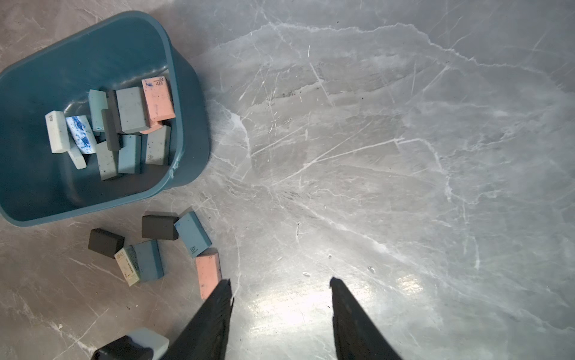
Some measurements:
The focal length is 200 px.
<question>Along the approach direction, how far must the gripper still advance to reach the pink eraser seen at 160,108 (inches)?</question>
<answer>about 6.6in</answer>
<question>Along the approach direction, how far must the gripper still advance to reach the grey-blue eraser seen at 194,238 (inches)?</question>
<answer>about 4.5in</answer>
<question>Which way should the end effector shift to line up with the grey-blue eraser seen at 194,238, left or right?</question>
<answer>left</answer>
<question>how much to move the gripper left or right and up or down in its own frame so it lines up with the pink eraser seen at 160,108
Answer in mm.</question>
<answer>left by 135mm and up by 51mm</answer>
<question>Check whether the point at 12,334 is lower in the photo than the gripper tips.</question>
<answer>yes</answer>
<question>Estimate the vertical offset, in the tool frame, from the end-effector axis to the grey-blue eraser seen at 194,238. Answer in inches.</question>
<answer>down by 2.9in</answer>
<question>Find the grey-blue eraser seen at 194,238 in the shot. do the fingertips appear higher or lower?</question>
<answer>lower</answer>
